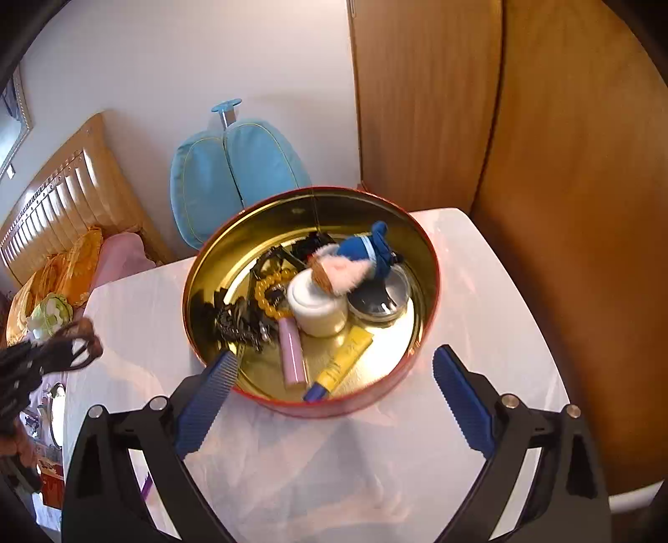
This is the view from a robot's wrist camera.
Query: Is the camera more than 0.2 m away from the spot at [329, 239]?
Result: Yes.
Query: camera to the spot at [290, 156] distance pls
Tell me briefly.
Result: The spot at [290, 156] lies at roughly 0.648 m from the camera.
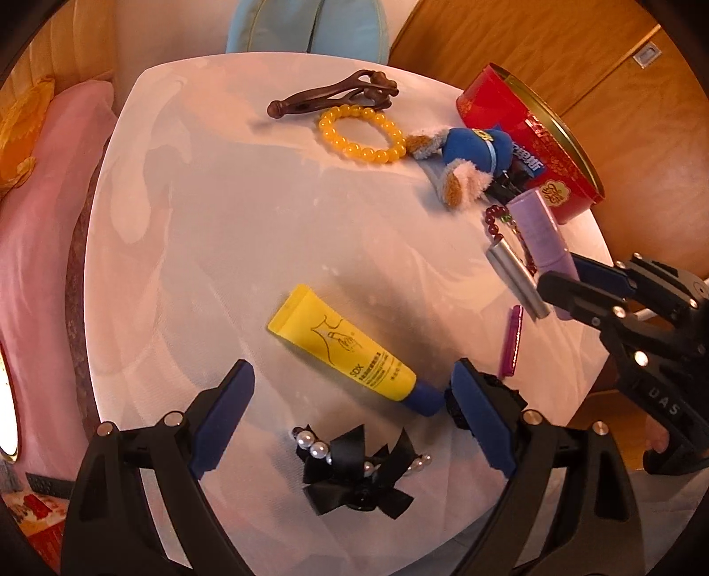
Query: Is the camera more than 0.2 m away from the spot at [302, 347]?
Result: No.
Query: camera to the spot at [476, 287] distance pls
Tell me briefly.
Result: The spot at [476, 287] lies at roughly 0.191 m from the camera.
